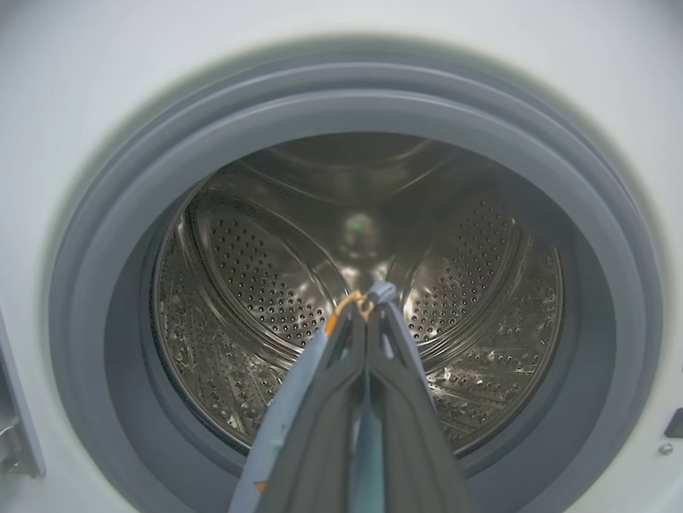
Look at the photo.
Seen from the camera, the surface at 681,22 lies at a depth of 12.4 cm.
Comparing the surface at 121,355 and the surface at 69,197, the more distant object is the surface at 121,355.
From the camera's viewpoint, the closer of the surface at 681,326 and the surface at 293,124 is the surface at 293,124.
Between the surface at 681,326 and the surface at 12,221, the distance is 32.1 cm.
The straight-line distance between the surface at 681,22 and the surface at 293,124 is 15.8 cm.
The surface at 12,221 is at a depth of 15.3 cm.
The surface at 199,172 is at a depth of 15.2 cm.
The Euclidean distance from the surface at 199,172 to the surface at 121,355 measures 12.1 cm.
